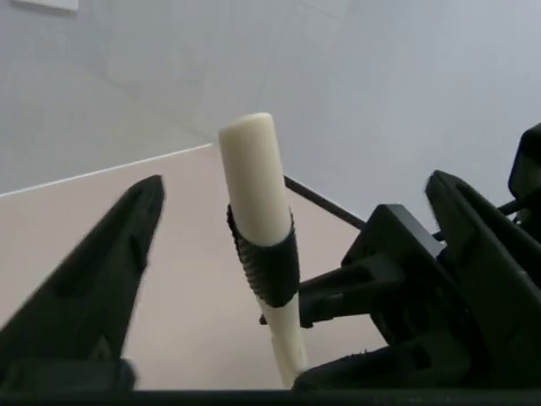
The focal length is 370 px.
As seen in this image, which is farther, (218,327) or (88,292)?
(218,327)

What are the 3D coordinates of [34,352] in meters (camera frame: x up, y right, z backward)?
(-0.027, -0.043, -0.066)

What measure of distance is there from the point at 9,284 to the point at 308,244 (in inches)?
20.65

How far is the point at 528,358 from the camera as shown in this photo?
0.08 meters

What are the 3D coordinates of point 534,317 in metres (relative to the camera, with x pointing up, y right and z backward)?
(-0.024, 0.056, -0.077)

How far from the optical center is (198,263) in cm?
60.1

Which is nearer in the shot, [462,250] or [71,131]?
[462,250]

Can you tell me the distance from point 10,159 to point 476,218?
0.65 meters

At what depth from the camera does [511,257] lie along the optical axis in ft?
0.29

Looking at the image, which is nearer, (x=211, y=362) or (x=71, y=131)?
(x=211, y=362)

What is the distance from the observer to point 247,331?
510 millimetres

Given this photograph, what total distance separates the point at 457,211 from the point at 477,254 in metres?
0.01

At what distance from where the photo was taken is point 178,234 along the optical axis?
25.73 inches

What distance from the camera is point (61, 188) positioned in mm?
641

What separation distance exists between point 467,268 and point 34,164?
0.67 metres

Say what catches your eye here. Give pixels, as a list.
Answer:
- white utensil (257,181)

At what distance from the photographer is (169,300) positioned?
0.51 m

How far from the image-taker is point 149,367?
1.345ft
